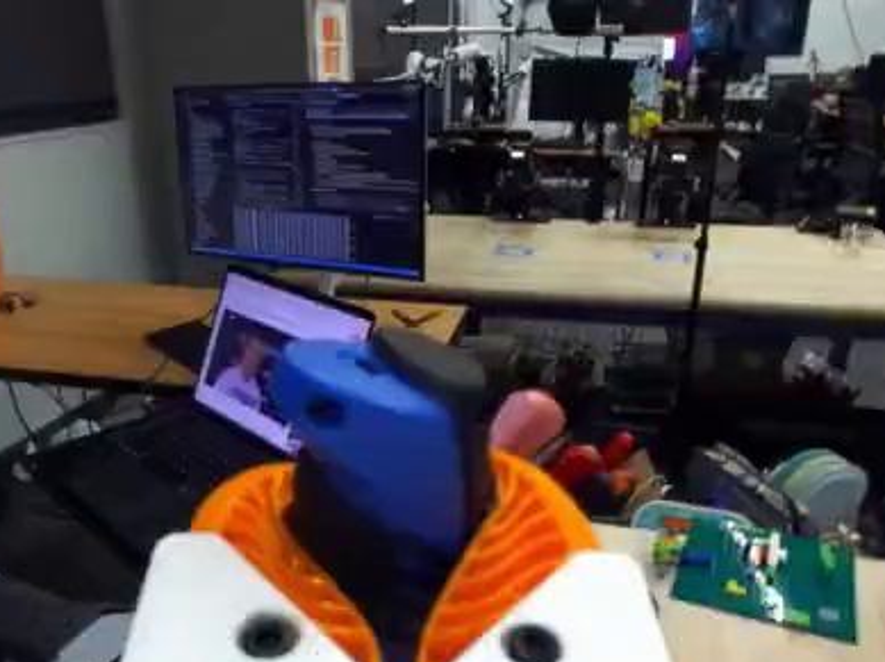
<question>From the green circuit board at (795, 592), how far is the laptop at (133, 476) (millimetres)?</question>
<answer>740 mm</answer>
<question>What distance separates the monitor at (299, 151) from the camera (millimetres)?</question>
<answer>1612 mm</answer>
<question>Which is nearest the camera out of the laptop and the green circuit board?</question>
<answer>The green circuit board</answer>
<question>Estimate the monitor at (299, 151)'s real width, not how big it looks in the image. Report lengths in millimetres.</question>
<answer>344 mm</answer>
